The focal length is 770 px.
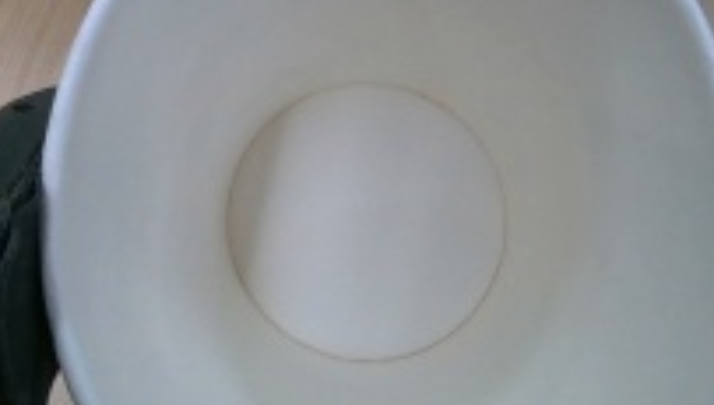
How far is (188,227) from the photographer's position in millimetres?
107

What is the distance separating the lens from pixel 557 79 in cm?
9.7

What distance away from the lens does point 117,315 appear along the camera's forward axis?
8.2 cm

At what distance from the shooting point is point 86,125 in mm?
77

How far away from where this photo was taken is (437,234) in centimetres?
12.7

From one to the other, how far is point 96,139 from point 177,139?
1.8cm

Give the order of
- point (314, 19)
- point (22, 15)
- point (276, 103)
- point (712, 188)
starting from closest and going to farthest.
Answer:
point (712, 188), point (314, 19), point (276, 103), point (22, 15)

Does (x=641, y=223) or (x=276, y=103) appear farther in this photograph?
(x=276, y=103)

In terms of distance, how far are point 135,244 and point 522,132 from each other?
56 millimetres

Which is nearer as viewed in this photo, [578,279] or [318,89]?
[578,279]

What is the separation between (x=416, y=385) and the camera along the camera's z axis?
11.0 centimetres

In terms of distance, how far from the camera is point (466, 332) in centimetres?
12.0

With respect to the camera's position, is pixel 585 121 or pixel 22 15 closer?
pixel 585 121

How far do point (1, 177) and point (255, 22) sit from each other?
0.039 m

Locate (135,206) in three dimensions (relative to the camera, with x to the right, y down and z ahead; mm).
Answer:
(-26, 0, 89)

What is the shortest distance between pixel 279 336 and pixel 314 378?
0.040 ft

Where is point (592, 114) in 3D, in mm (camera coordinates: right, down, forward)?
(28, -11, 95)

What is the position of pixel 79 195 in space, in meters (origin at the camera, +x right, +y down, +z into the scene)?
(-0.029, -0.001, 0.077)

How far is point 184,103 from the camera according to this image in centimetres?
9.5

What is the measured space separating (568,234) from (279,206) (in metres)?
0.048

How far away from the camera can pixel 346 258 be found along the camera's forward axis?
5.05 inches

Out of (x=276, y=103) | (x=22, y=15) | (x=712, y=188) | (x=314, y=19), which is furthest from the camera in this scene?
(x=22, y=15)
